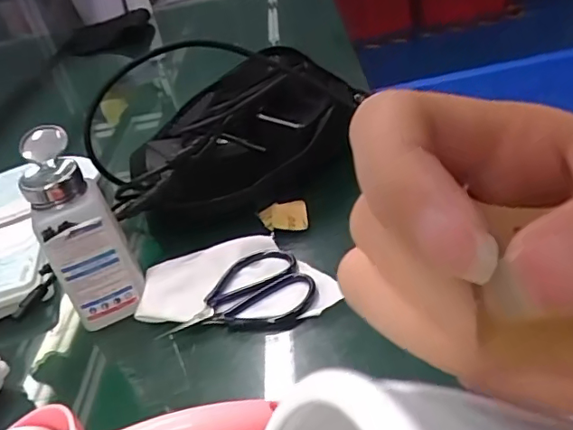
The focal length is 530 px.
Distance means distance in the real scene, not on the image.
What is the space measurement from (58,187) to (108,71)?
2.873 feet

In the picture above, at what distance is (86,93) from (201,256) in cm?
96.8

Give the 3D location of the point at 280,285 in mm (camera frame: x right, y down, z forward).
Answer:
(-5, 54, 412)

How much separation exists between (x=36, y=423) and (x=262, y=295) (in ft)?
0.560

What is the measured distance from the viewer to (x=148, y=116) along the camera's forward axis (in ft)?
4.724

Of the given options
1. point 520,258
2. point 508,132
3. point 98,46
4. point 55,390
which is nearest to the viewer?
point 520,258

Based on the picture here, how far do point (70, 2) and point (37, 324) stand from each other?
0.896m

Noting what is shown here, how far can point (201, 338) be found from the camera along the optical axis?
0.394 meters

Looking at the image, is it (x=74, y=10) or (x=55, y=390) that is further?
(x=74, y=10)

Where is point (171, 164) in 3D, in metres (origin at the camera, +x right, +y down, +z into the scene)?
(-0.096, -0.042, 0.443)

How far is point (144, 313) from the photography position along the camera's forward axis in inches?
15.86

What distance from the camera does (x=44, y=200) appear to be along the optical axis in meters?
0.360

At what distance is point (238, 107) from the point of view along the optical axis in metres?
0.501

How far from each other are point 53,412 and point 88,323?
0.108m

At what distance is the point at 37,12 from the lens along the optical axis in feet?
3.928

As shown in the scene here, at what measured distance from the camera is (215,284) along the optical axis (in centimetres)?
42.1

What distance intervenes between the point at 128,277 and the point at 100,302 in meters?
0.028

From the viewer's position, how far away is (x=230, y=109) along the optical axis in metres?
0.500

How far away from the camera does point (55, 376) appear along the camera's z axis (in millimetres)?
495

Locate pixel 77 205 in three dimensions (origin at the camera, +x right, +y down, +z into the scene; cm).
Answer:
(-14.3, -0.6, 36.5)

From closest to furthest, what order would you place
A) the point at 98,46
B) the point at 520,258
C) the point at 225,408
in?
the point at 520,258 → the point at 225,408 → the point at 98,46

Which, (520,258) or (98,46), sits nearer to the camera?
(520,258)

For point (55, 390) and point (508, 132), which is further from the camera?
point (55, 390)
